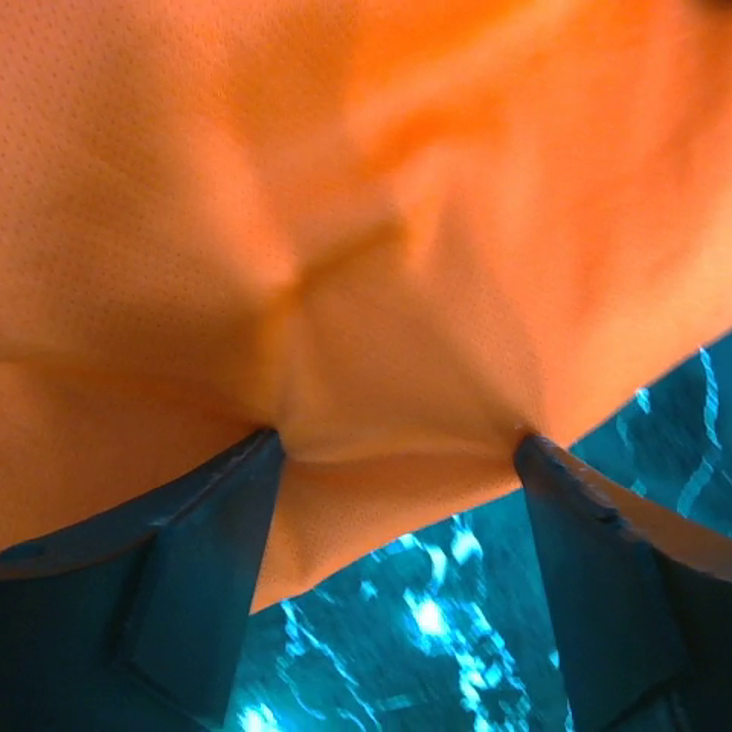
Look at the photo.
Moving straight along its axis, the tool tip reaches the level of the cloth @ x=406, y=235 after 25 mm.
